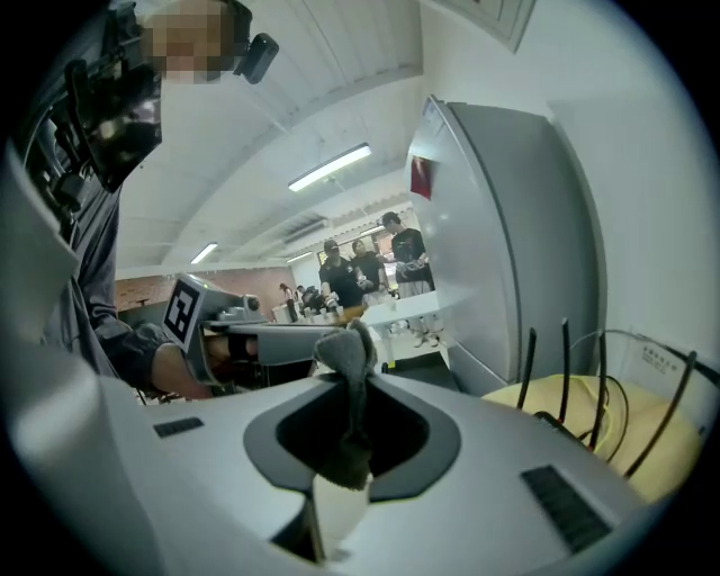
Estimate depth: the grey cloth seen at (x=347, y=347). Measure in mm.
Somewhere near 100mm.

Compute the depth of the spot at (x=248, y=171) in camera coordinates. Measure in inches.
It's roughly 74.4in from the lens.

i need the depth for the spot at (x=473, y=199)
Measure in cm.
Looks like 35.3cm.

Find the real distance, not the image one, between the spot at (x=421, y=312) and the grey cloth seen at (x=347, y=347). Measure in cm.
Around 103.3cm, point to point.

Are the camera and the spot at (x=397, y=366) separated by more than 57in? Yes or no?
no

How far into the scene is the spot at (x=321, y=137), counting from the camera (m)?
I'd estimate 1.851m.

